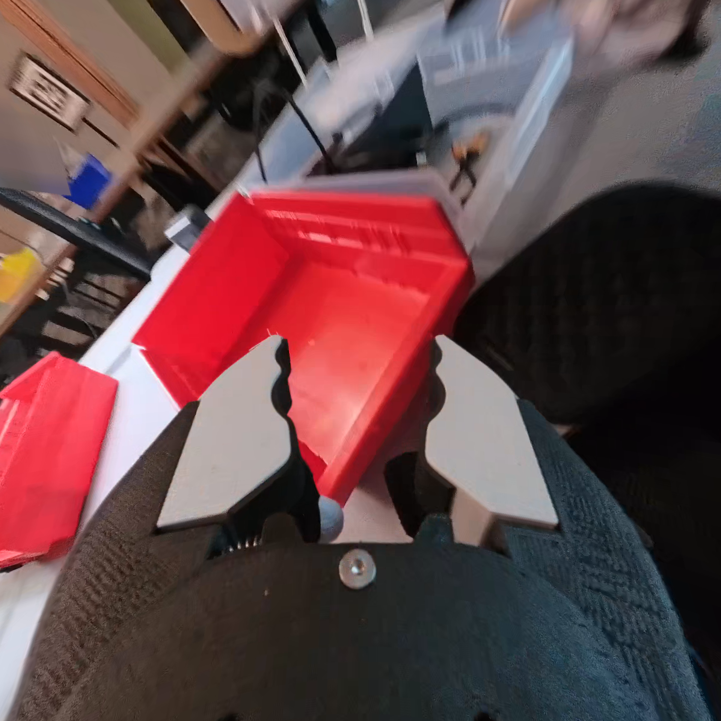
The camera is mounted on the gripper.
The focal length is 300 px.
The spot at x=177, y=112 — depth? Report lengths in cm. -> 132.1 cm
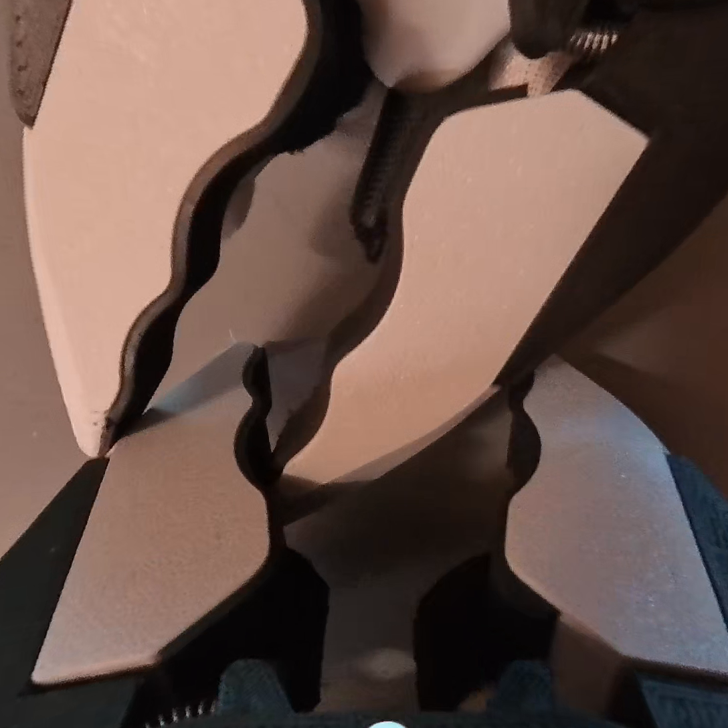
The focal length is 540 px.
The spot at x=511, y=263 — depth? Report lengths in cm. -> 7.8 cm
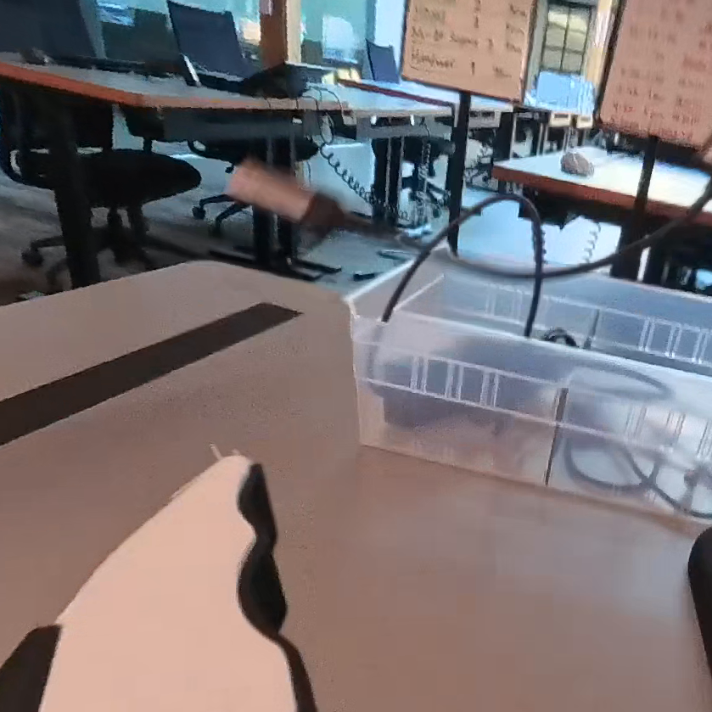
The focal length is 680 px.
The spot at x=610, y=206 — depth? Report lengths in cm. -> 170.7 cm
